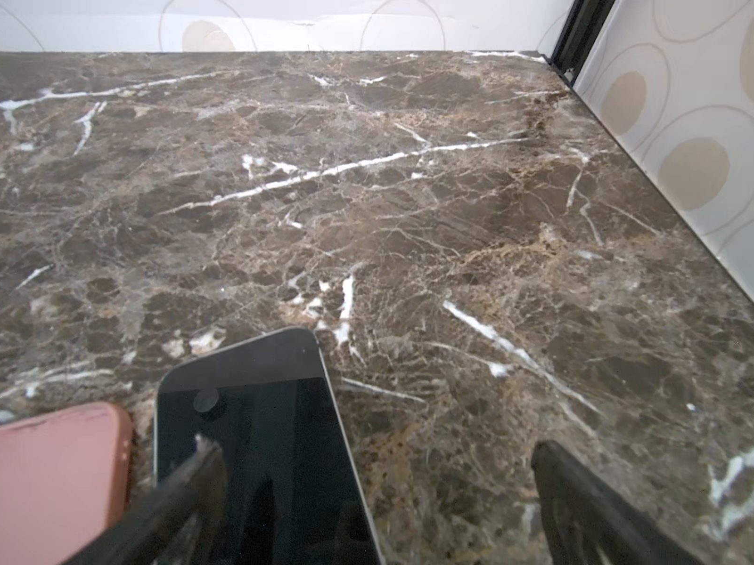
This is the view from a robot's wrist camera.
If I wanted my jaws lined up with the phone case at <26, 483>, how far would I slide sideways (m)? Left: 0.135 meters.
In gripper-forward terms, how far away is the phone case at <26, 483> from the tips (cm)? 1.2 centimeters.
